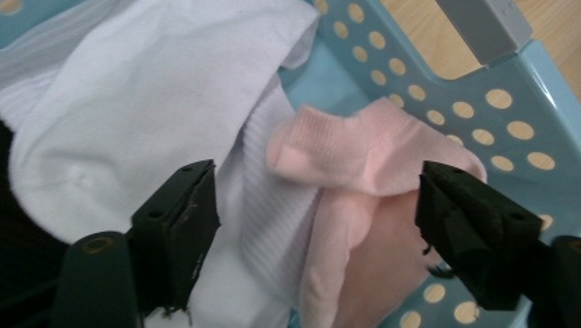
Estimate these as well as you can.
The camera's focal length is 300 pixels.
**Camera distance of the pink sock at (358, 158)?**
I'd estimate 132 millimeters.

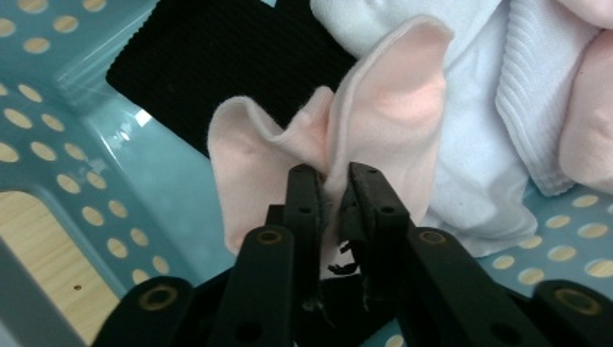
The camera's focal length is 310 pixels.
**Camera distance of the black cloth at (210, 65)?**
I'd estimate 141 millimeters.

